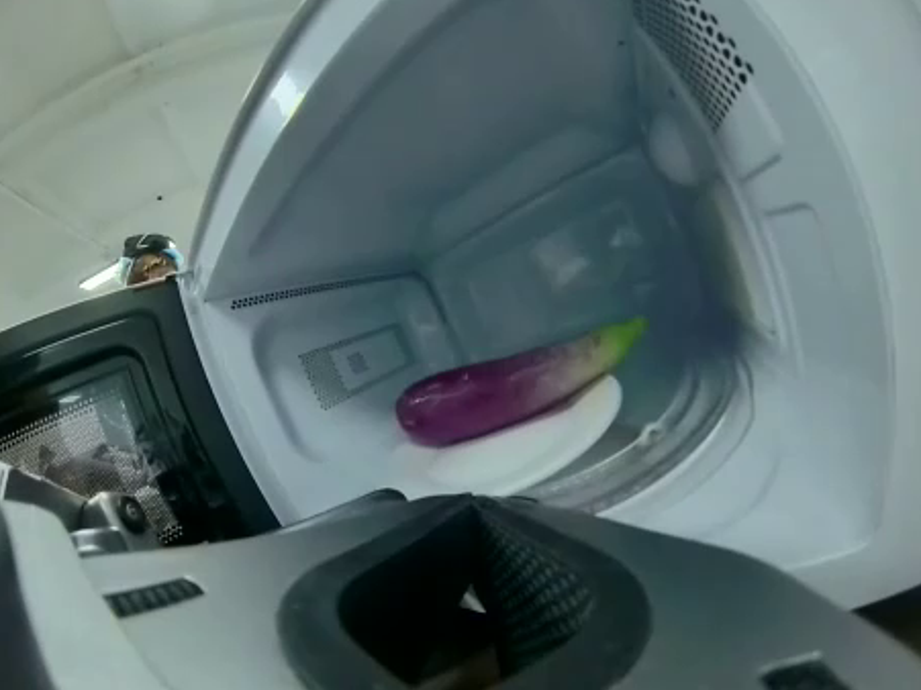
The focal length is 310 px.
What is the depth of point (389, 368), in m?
0.320
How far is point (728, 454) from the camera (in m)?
0.093
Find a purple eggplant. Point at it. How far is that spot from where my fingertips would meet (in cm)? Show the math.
Where the fingertips would meet: at (452, 486), depth ≈ 10.7 cm
Purple eggplant: at (476, 399), depth ≈ 16.8 cm
Forward = object depth − fingertip depth = 16.8 − 10.7 = 6.1 cm
Right of the fingertips ≈ 1.0 cm
Down from the fingertips ≈ -2.1 cm
Distance = √(forward² + right² + down²) = √(6.1² + 1.0² + (-2.1)²) = 6.5 cm
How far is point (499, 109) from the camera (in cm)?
13.4
